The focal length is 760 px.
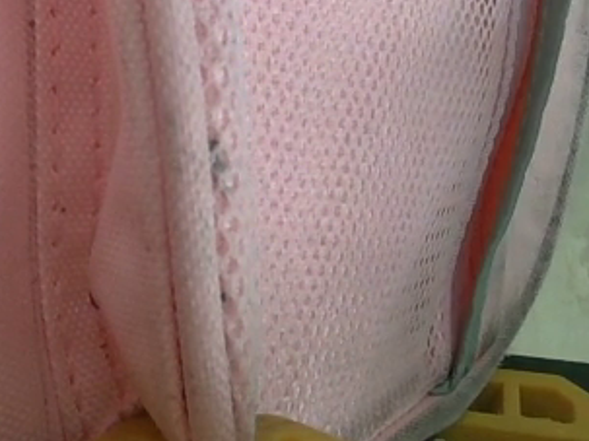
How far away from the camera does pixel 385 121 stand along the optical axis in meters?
0.098

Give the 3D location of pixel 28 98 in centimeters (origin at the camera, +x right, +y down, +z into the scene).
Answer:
(-2.9, -1.3, 7.9)

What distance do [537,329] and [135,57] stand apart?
327mm

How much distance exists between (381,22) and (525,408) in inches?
3.90

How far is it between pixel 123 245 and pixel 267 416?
28mm

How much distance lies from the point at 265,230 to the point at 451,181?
0.126 feet

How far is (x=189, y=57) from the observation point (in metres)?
0.067

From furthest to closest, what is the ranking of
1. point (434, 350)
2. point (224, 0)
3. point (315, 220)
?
point (434, 350), point (315, 220), point (224, 0)

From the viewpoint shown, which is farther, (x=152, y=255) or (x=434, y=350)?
(x=434, y=350)

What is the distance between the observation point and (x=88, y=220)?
82 millimetres

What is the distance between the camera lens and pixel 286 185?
86mm

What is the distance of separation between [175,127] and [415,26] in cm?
4.4

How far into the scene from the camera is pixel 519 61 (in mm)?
113

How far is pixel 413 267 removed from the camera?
0.110 metres

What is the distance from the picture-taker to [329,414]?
0.102m

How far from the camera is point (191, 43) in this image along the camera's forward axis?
66mm

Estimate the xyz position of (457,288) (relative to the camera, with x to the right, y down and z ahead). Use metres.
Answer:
(0.025, 0.010, 0.122)

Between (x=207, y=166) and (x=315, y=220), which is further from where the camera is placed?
(x=315, y=220)

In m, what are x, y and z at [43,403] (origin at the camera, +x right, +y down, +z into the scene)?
(-0.029, 0.021, 0.085)

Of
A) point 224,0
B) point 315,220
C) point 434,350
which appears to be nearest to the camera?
point 224,0

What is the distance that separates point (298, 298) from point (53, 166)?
0.105ft

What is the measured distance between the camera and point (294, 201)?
0.087m
